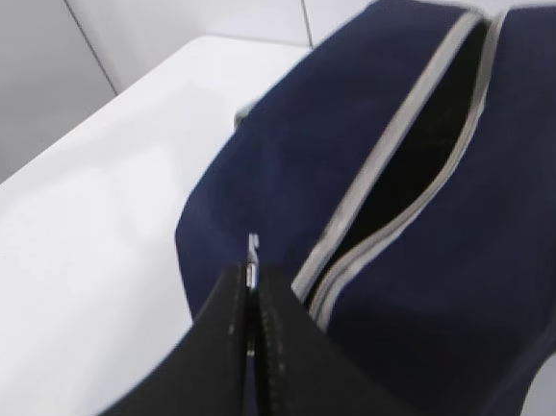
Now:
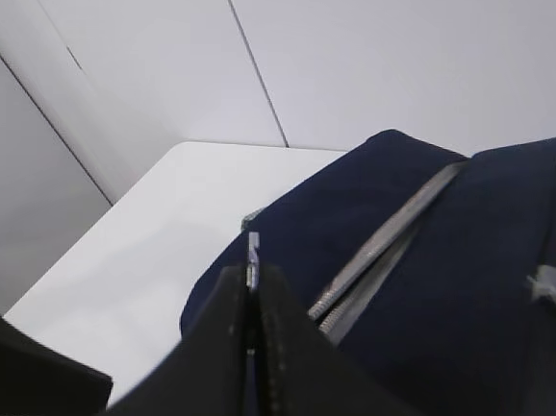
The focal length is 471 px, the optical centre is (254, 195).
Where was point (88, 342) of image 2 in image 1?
[86, 203]
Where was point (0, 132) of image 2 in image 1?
[15, 0]
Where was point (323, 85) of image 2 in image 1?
out of view
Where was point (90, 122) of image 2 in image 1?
[109, 4]
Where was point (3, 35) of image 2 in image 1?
out of view
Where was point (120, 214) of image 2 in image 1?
[130, 95]
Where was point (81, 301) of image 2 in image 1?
[82, 168]
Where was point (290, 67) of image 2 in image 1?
out of view
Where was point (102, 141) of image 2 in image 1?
[118, 28]
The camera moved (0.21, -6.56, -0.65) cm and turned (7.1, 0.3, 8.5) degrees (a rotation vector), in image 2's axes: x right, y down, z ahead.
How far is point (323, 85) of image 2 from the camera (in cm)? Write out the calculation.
Same point in image 1: out of view, so can't triangulate
Estimated depth ≈ 61.3 cm
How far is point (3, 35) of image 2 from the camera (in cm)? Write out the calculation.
Same point in image 1: out of view, so can't triangulate
Estimated depth ≈ 98.9 cm
